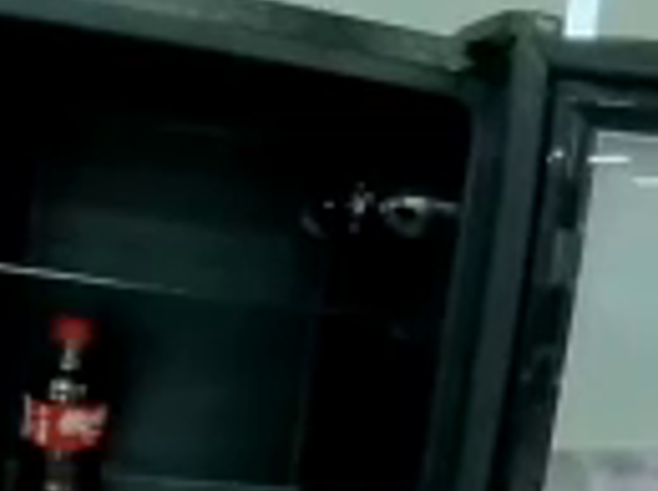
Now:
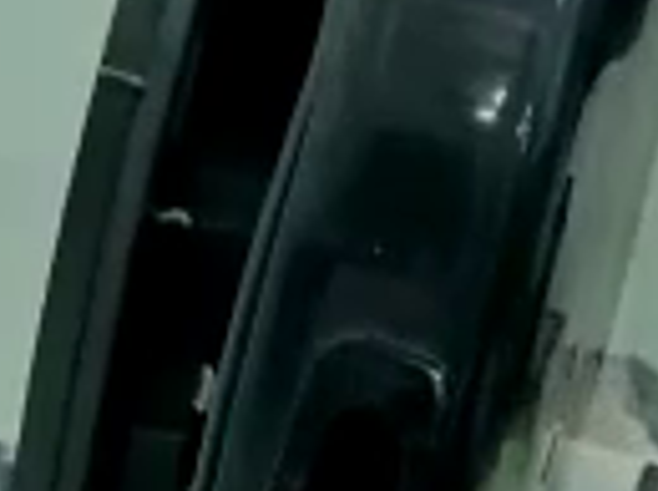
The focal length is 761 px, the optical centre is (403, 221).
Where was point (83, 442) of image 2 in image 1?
out of view
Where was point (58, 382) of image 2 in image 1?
out of view
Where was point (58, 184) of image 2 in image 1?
out of view
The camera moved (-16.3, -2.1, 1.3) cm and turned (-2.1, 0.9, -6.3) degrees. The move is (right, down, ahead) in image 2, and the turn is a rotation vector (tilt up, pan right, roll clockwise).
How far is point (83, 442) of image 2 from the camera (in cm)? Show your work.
Same point in image 1: out of view, so can't triangulate
Depth ≈ 33.2 cm
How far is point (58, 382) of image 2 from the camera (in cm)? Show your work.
Same point in image 1: out of view, so can't triangulate
Depth ≈ 32.6 cm
